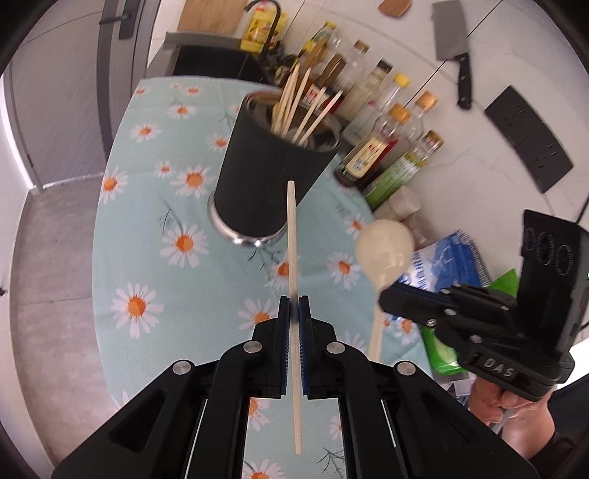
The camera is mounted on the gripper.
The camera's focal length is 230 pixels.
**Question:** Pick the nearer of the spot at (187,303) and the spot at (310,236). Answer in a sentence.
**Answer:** When the spot at (187,303) and the spot at (310,236) are compared by distance to the camera, the closer is the spot at (187,303).

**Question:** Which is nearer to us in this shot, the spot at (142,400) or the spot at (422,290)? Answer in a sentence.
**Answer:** Measured from the camera, the closer of the spot at (142,400) and the spot at (422,290) is the spot at (142,400).

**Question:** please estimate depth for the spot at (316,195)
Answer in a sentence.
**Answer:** The camera is separated from the spot at (316,195) by 398 millimeters.

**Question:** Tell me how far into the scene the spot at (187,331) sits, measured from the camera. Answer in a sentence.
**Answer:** In camera coordinates, the spot at (187,331) has a depth of 215 millimeters.

